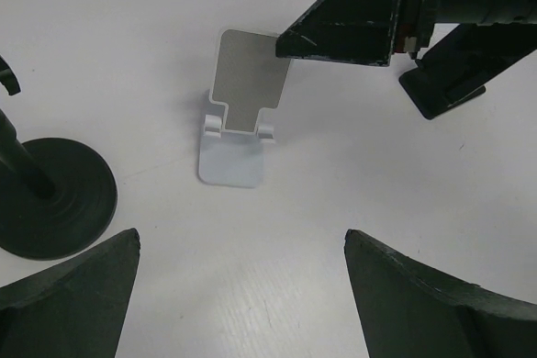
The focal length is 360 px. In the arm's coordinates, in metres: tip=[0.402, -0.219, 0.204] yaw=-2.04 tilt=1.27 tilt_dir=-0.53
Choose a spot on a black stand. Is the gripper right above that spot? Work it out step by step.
Black stand: at (452, 73)
Spot straight below the gripper: (198, 292)
Offset right in the picture ≈ 0.276 m
Offset up in the picture ≈ 0.249 m
Picture right, in the arm's axes = (cos(yaw), sin(yaw)) = (cos(-2.04), sin(-2.04)) = (-0.452, -0.892)
Picture up, in the arm's axes = (-sin(yaw), cos(yaw)) = (0.892, -0.452)
Move = offset right · picture right + offset up · picture up = 0.276 · (-0.452, -0.892) + 0.249 · (0.892, -0.452) = (0.097, -0.359) m
New position = tip + move = (0.402, -0.219) + (0.097, -0.359) = (0.499, -0.578) m
Distance to move = √(0.097² + (-0.359)²) = 0.372 m
Lined up (within 0.02 m)? 0.372 ≥ 0.02, so no
